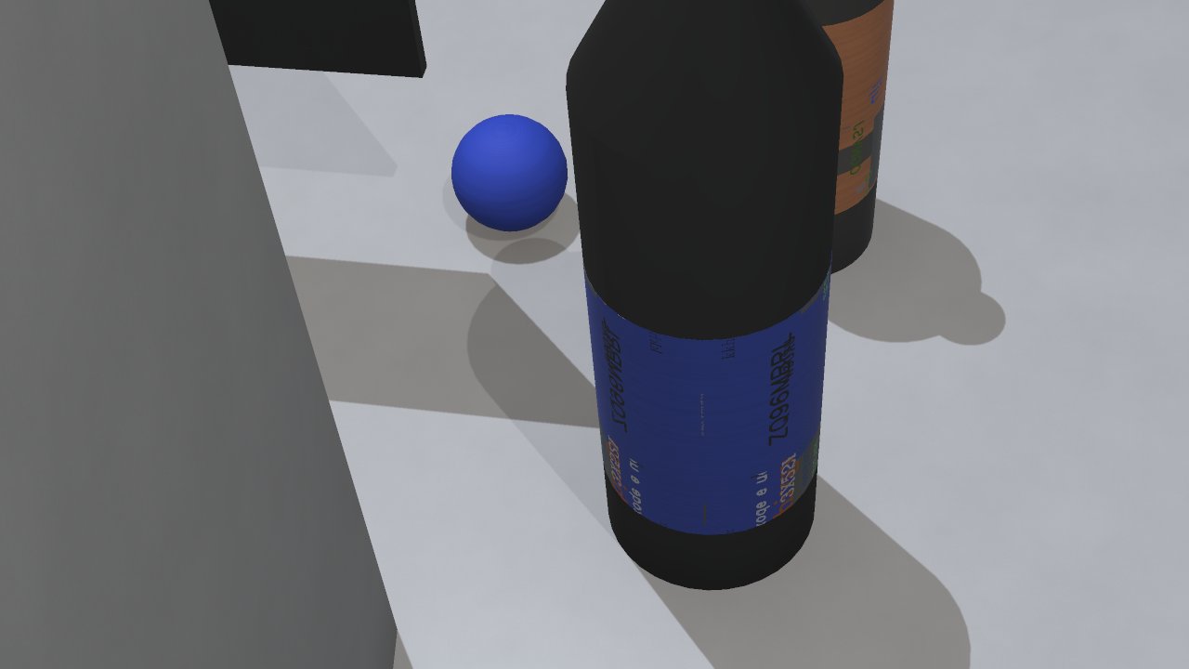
From the lens, point (682,568) is about 64 centimetres away.
Point (267,69) sits deeper in the scene than point (764,78), by 42 centimetres.
Point (852,191) is at a depth of 73 centimetres.
